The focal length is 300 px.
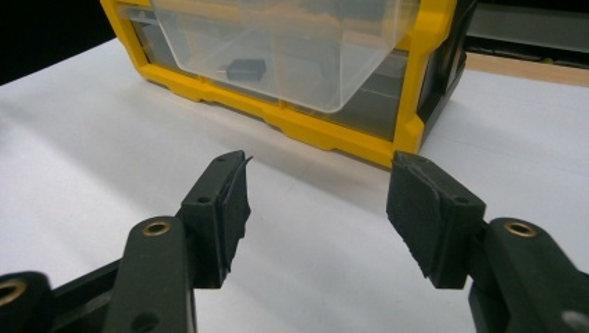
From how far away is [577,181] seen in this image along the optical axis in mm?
241

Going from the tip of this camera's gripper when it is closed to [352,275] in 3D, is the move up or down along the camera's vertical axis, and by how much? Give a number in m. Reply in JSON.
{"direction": "down", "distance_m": 0.067}

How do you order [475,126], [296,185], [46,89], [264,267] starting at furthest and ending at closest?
[46,89], [475,126], [296,185], [264,267]

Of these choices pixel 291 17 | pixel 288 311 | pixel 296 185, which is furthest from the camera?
pixel 296 185

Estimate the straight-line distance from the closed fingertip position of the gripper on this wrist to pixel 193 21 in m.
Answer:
0.109

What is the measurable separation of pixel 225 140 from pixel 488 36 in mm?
1642

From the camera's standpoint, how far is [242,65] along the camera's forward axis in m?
0.155

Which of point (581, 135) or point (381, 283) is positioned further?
point (581, 135)

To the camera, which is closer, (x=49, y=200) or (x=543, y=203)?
(x=543, y=203)

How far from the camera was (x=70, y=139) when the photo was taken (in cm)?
34.7

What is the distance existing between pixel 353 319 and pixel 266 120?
0.684ft

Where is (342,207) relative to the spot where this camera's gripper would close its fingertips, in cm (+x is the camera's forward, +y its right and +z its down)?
(13.3, 3.0, 2.7)

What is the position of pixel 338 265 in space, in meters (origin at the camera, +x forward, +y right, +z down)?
(0.210, 0.031, 0.069)

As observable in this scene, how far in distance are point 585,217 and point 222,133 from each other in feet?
1.043

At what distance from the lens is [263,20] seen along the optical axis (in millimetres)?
133

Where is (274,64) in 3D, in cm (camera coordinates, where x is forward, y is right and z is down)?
(14.4, -0.9, -4.9)

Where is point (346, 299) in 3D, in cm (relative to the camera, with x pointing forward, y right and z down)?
(19.3, 3.4, 8.5)

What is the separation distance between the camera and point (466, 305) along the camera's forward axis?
183mm

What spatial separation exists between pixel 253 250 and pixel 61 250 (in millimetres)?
155

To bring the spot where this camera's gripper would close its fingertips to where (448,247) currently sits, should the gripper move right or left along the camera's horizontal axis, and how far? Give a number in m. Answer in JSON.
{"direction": "right", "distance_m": 0.030}

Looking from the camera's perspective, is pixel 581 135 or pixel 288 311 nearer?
pixel 288 311

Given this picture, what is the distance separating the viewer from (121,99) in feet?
1.328

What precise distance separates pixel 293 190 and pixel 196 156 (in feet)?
0.371

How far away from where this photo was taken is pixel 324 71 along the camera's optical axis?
0.133m

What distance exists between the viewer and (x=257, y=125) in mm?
335

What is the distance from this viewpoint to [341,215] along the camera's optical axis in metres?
0.239

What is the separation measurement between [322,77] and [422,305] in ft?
0.499
